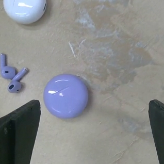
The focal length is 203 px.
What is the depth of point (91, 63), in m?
0.239
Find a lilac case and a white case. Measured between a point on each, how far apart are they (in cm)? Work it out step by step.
Lilac case: at (65, 95), depth ≈ 21.9 cm
White case: at (24, 2), depth ≈ 22.7 cm
Offset in the image plane ≈ 11.5 cm
Depth offset = 22.7 − 21.9 = 0.8 cm
Straight-line distance = √(offset in the image plane² + depth offset²) = √(11.5² + 0.8²) = 11.5 cm
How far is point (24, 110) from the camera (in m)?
0.120
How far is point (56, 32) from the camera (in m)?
0.244
